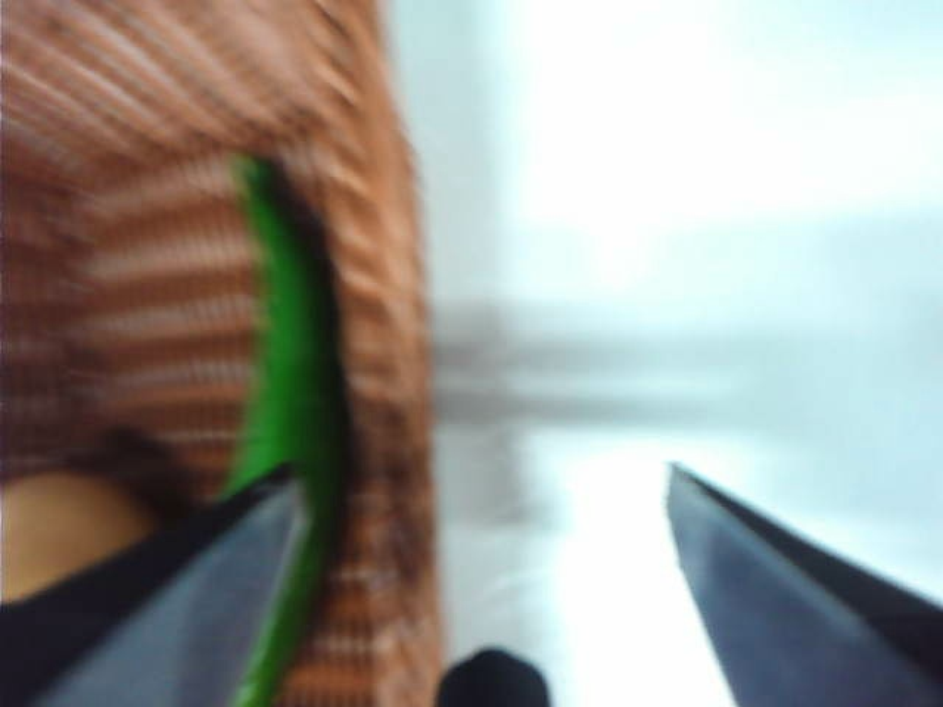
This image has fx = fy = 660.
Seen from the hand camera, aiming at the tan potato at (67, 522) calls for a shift down.
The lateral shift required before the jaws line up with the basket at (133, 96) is 10.6 centimeters left.
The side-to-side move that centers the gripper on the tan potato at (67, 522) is 11.4 centimeters left.
